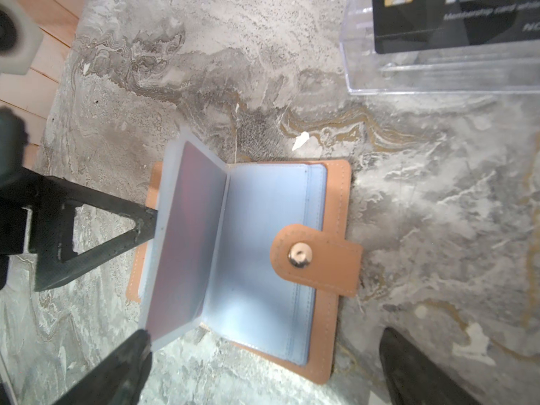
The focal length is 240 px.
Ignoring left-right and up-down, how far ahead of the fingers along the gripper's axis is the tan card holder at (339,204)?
Something like 4.7 cm.
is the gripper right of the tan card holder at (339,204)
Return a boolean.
False
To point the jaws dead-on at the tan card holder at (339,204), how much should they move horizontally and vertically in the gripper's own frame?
Move 3.6 cm right and 3.5 cm up.
